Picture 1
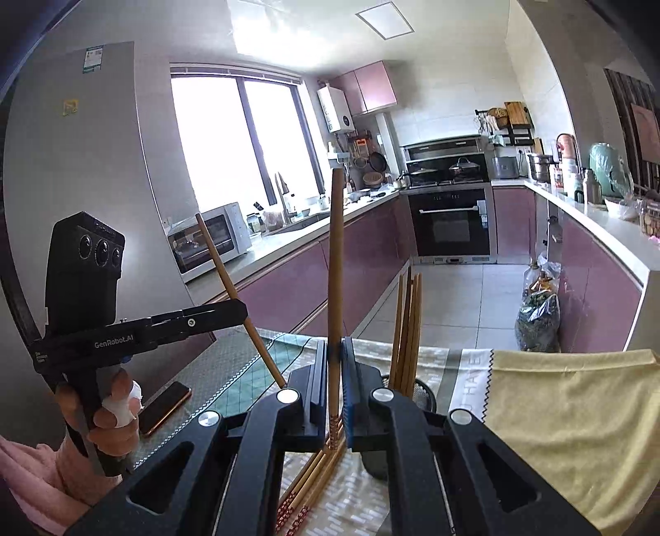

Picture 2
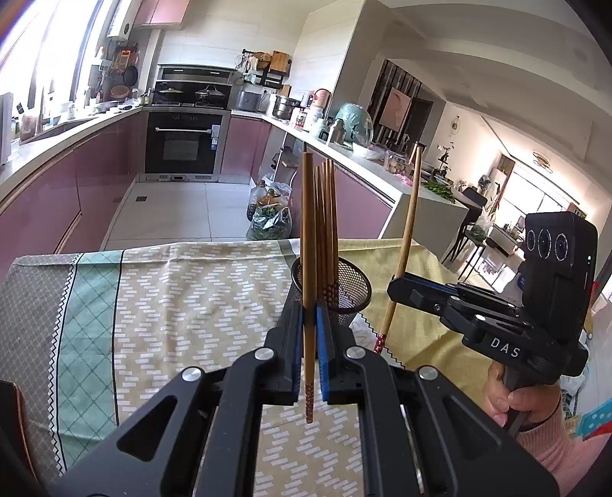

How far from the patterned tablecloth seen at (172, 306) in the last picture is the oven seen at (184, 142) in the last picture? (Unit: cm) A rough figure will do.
225
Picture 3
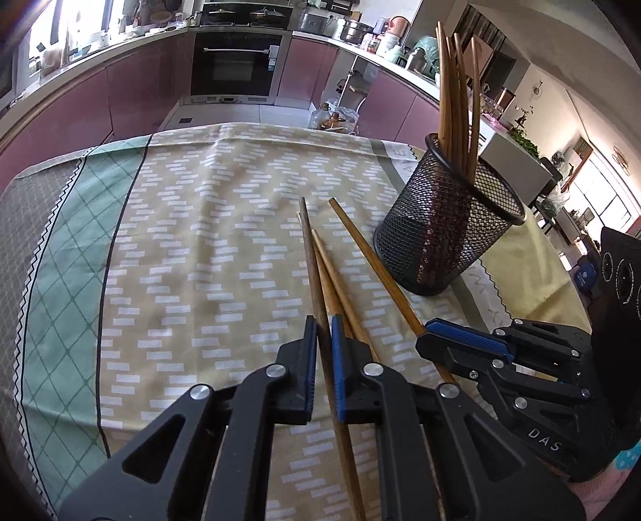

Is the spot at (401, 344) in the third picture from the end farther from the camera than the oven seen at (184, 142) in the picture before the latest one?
nope
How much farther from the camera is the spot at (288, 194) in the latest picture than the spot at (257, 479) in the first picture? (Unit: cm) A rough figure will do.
16
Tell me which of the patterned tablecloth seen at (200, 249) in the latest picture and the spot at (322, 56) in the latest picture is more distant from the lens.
spot at (322, 56) in the latest picture
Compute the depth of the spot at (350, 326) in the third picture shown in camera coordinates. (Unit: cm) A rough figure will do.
15
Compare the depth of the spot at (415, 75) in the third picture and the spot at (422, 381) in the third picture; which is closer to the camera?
spot at (422, 381) in the third picture
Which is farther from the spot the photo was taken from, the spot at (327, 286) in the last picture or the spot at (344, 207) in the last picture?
spot at (344, 207) in the last picture
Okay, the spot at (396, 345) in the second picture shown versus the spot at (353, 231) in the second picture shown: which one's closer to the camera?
spot at (396, 345) in the second picture shown
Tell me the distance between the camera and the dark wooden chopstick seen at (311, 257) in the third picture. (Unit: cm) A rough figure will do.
16
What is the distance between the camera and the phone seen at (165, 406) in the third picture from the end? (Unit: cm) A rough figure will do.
39
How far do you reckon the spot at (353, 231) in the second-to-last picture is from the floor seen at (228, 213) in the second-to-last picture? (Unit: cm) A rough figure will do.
127
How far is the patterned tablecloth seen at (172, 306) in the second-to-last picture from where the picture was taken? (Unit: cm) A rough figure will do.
26
